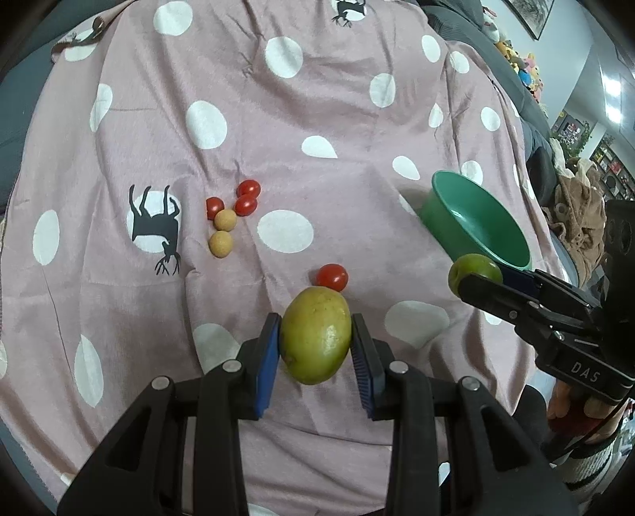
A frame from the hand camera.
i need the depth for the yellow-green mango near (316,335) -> 9.5 centimeters
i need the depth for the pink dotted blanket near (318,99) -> 33.0 centimeters
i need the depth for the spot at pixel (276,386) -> 15.7 centimeters
